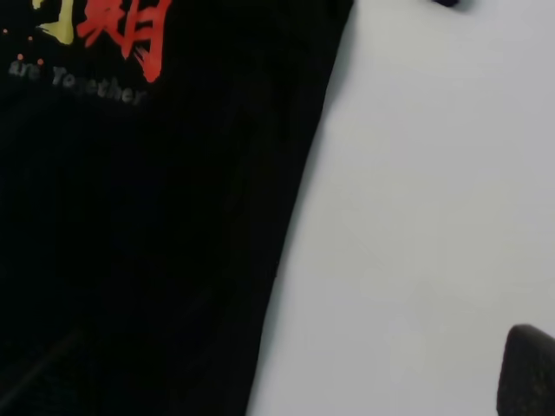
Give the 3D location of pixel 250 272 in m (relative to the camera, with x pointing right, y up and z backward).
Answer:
(-0.016, -0.037, -0.316)

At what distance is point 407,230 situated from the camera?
30.4cm

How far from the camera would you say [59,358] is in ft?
0.33

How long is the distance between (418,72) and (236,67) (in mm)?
109

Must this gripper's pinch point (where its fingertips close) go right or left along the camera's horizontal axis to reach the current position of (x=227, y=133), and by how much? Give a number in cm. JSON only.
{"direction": "left", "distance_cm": 3.5}

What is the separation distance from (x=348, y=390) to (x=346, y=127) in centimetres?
15.4

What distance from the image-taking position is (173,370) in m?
0.32

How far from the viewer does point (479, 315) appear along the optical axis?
0.29m

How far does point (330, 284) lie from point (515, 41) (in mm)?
174

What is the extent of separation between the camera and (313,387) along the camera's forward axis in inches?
12.19

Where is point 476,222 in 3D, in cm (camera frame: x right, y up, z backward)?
(11.3, -0.6, -29.7)

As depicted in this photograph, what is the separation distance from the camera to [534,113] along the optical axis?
29.5 cm

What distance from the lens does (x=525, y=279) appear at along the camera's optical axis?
0.29 m

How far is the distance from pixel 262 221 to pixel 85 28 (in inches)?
6.76

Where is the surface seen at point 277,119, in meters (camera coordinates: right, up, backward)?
(0.001, 0.057, -0.319)

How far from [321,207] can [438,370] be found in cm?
11.3

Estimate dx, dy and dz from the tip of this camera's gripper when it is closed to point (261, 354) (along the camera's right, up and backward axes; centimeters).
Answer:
(-1.3, -5.6, -19.7)

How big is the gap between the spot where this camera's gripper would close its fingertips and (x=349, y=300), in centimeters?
19.3

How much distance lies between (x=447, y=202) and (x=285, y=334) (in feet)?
0.40

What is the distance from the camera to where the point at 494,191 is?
0.30 meters

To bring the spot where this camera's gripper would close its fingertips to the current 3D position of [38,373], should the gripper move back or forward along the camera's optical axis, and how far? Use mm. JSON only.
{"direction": "back", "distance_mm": 24}

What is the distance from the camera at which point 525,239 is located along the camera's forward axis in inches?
11.49
